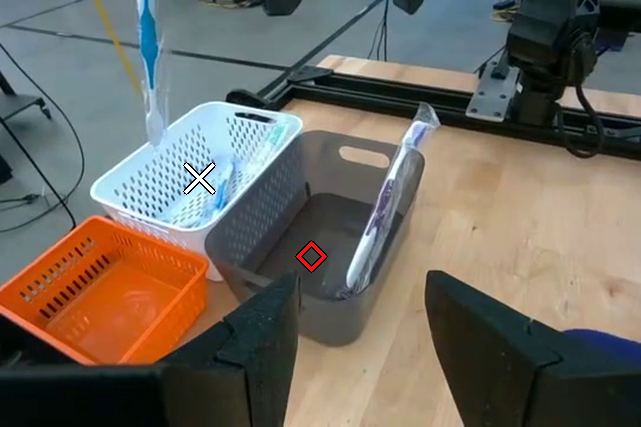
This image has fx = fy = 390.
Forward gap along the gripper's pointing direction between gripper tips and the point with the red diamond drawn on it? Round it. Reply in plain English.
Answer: The point with the red diamond drawn on it: 10 inches.
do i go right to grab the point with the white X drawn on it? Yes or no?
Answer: no
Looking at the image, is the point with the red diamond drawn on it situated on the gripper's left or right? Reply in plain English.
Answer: It's left for the point with the red diamond drawn on it.
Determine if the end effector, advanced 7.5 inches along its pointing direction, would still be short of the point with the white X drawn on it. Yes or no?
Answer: yes
